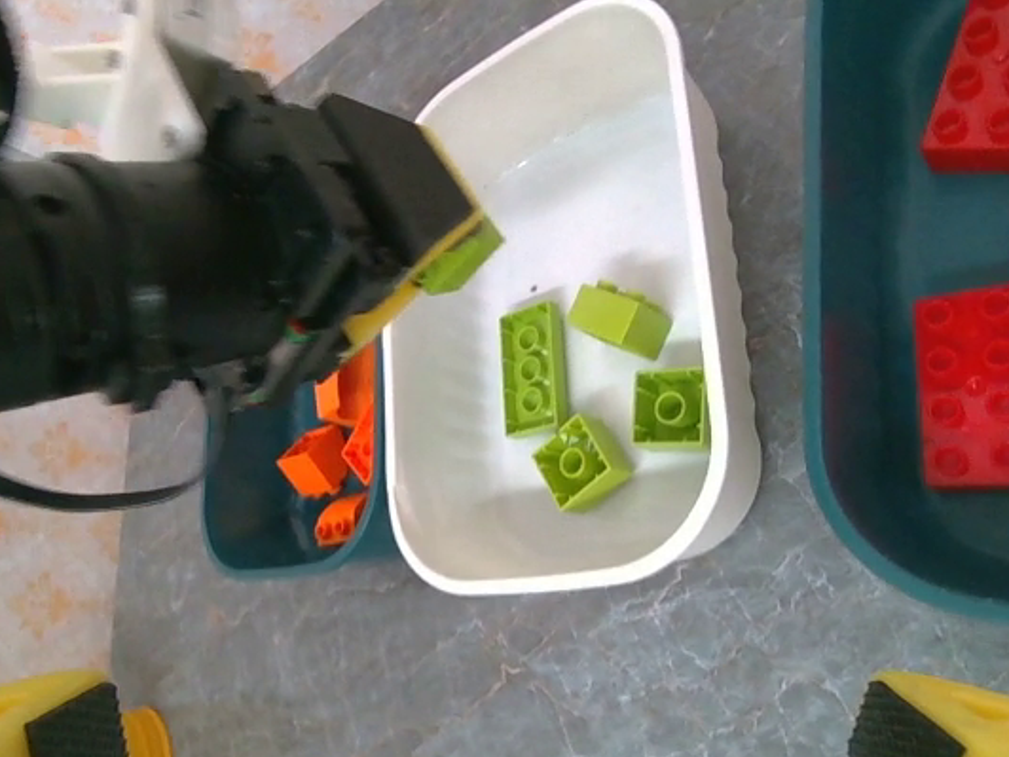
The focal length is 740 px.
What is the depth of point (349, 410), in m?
0.437
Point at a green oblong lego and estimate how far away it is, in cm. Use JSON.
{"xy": [533, 376], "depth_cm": 37.0}
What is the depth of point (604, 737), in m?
0.323
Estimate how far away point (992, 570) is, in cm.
23.6
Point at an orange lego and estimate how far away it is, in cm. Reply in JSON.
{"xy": [313, 465], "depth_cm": 44.3}
